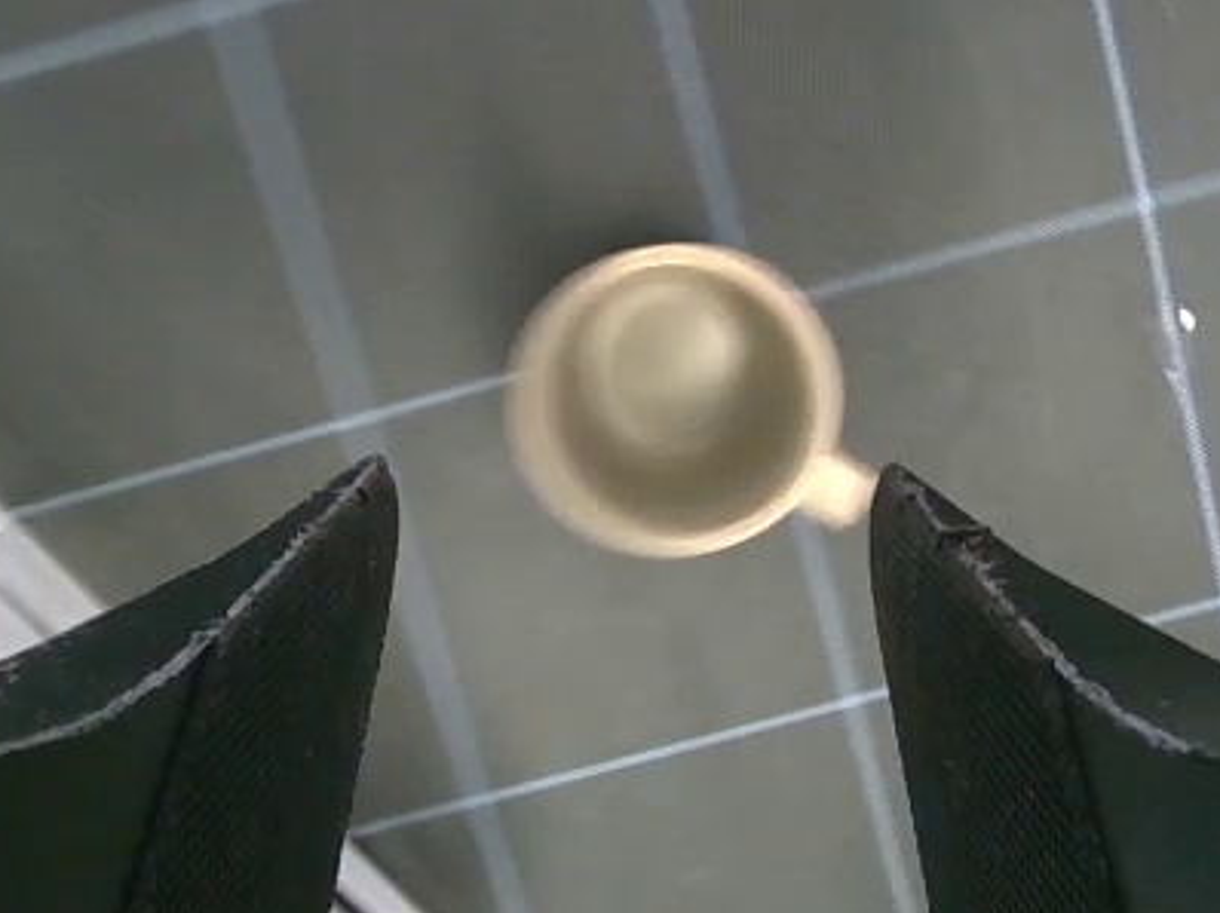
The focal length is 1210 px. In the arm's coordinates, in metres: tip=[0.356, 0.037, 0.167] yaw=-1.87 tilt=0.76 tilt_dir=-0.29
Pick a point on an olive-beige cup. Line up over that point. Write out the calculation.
Olive-beige cup: at (672, 402)
Spot straight below the gripper: (645, 341)
Error right in the picture: about 0.007 m
Error up in the picture: about -0.016 m
Picture right, in the arm's axes = (cos(yaw), sin(yaw)) = (cos(-1.87), sin(-1.87)) = (-0.295, -0.956)
Picture up, in the arm's axes = (-sin(yaw), cos(yaw)) = (0.956, -0.295)
Move = error right * picture right + error up * picture up = 0.007 * (-0.295, -0.956) + (-0.016) * (0.956, -0.295) = (-0.017, -0.002) m
Goal = tip + move = (0.356, 0.037) + (-0.017, -0.002) = (0.339, 0.035) m
Length of the move = sqrt((-0.017)^2 + (-0.002)^2) = 0.017 m
Lined up before moving (within 0.02 m)? 0.017 < 0.02, so yes
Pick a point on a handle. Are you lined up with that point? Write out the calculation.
Handle: at (835, 491)
Spot straight below the gripper: (645, 341)
Error right in the picture: about 0.042 m
Error up in the picture: about -0.029 m
Picture right, in the arm's axes = (cos(yaw), sin(yaw)) = (cos(-1.87), sin(-1.87)) = (-0.295, -0.956)
Picture up, in the arm's axes = (-sin(yaw), cos(yaw)) = (0.956, -0.295)
Move = error right * picture right + error up * picture up = 0.042 * (-0.295, -0.956) + (-0.029) * (0.956, -0.295) = (-0.040, -0.032) m
Goal = tip + move = (0.356, 0.037) + (-0.040, -0.032) = (0.316, 0.005) m
Length of the move = sqrt((-0.040)^2 + (-0.032)^2) = 0.051 m
Lined up (within 0.02 m)? 0.051 >= 0.02, so no
